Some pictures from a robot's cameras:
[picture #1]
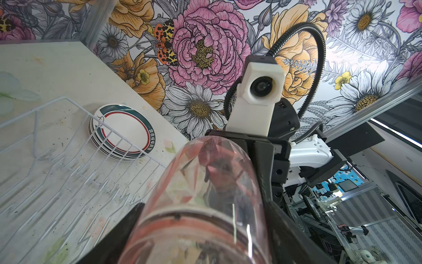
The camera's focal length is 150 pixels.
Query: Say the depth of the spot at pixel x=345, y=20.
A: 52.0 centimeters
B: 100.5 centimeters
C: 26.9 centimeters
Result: A
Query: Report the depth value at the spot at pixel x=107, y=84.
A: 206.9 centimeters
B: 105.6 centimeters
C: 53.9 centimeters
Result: C
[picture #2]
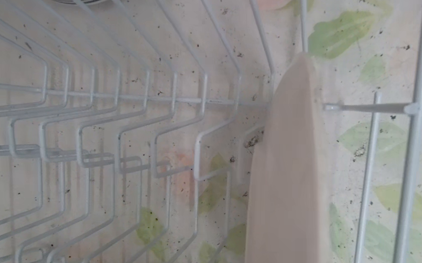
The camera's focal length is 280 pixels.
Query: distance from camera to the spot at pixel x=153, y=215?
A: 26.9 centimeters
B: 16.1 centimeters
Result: A
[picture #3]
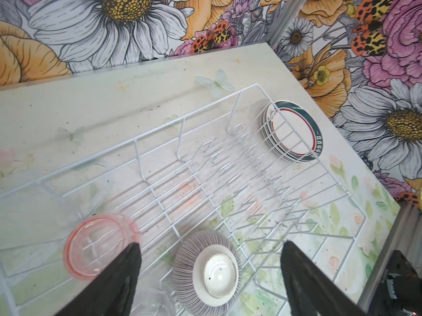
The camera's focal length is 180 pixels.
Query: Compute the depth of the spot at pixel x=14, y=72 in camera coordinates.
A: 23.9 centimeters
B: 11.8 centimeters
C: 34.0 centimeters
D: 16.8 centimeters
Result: C
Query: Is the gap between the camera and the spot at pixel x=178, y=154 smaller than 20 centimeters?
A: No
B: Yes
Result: A
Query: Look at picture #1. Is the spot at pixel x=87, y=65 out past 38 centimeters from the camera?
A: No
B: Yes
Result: B
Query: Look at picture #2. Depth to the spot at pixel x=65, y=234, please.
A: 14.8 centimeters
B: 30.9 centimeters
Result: B
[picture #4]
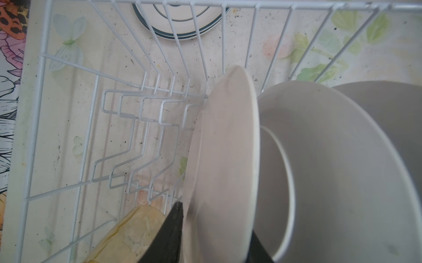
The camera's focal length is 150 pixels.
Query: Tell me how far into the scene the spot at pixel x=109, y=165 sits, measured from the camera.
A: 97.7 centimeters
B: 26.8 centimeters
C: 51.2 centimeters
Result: B
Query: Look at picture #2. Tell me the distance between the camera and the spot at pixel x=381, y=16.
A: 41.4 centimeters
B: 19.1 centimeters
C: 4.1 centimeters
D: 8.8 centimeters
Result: B
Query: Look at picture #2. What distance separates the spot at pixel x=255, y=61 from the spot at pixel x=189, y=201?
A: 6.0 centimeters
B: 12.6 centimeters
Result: B
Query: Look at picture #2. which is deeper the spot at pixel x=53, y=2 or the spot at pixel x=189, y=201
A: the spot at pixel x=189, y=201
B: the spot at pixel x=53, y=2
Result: B
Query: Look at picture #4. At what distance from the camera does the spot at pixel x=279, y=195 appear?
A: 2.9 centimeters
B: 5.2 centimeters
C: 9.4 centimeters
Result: C
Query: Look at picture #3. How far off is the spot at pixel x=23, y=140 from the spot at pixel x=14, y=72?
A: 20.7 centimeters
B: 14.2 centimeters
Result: B
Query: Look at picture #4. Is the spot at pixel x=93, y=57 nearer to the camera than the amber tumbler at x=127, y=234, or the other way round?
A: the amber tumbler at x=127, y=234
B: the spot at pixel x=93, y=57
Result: A
